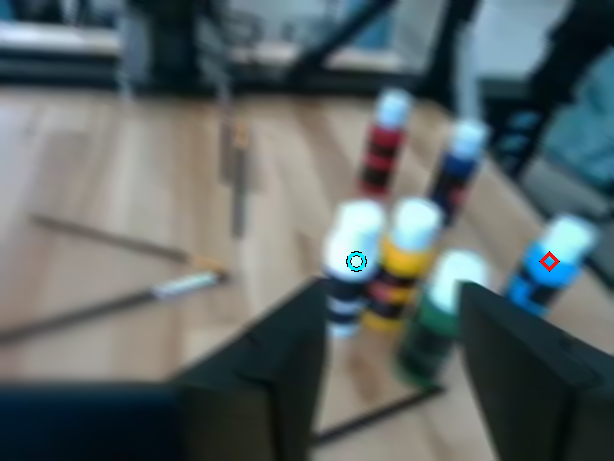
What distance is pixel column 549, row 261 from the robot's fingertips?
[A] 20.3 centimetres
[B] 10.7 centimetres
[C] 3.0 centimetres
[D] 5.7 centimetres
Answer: A
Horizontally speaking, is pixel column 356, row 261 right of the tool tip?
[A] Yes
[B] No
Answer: B
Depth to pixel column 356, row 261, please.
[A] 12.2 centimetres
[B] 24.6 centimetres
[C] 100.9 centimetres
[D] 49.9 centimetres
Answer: B
